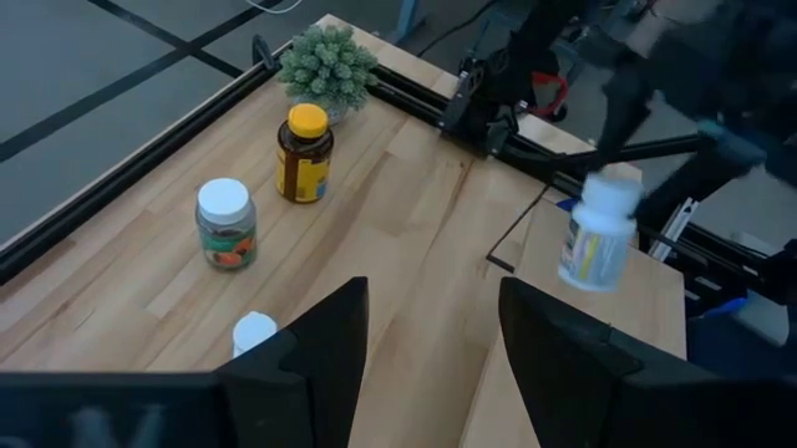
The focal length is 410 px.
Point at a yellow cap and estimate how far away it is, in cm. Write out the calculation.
Location: (308, 120)
Endpoints: (288, 120), (326, 120)
Size in the image = 326 − 288 = 38 px
Physical size ≈ 4.6 cm
Depth = focal length × physical size / size in the image = 410 × 4.6 / 38 = 49.6 cm
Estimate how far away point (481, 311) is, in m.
0.56
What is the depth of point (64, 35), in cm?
185.1
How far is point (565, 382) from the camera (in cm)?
7.3
